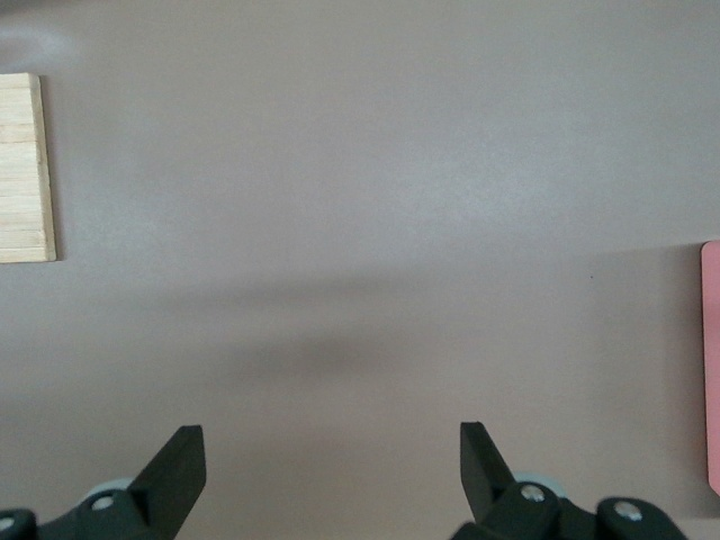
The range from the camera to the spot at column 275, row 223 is 0.544 meters.
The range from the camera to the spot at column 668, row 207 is 0.498 meters.
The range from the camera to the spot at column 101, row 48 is 0.547 meters.
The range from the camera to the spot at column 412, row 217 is 0.527 meters.
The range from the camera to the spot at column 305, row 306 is 0.549 meters.
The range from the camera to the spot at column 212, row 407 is 0.572 meters.
